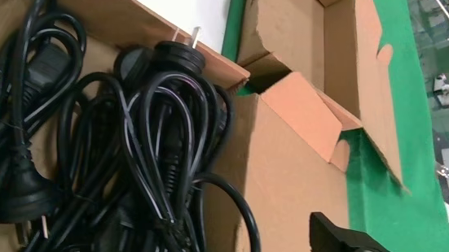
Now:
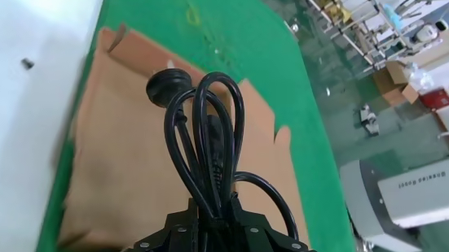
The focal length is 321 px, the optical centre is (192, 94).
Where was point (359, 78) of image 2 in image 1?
[439, 47]
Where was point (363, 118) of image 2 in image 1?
[436, 87]
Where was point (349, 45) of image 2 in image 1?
[438, 8]
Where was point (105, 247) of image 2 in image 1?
[277, 70]
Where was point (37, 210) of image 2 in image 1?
[218, 43]
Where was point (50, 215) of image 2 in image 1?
[227, 48]
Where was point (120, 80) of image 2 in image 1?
out of view
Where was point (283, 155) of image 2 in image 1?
[383, 70]
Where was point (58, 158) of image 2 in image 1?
[228, 12]
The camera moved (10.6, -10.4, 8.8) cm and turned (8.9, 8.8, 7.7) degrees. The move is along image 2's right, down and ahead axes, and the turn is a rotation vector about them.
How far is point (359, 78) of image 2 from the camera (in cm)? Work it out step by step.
Same point in image 1: (439, 47)
Lens distortion: small
With the camera's turn undone = (439, 47) rotated by (-8.9, -8.8, -7.7) degrees = (361, 73)
Disparity in y = 73 - 78 = -5 px, too small to triangulate
Estimated depth: about 463.7 cm
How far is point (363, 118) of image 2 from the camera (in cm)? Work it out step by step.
Same point in image 1: (436, 87)
Lens distortion: small
With the camera's turn undone = (436, 87) rotated by (-8.9, -8.8, -7.7) degrees = (367, 109)
Disparity in y = 109 - 118 = -9 px, too small to triangulate
Estimated depth: about 372.3 cm
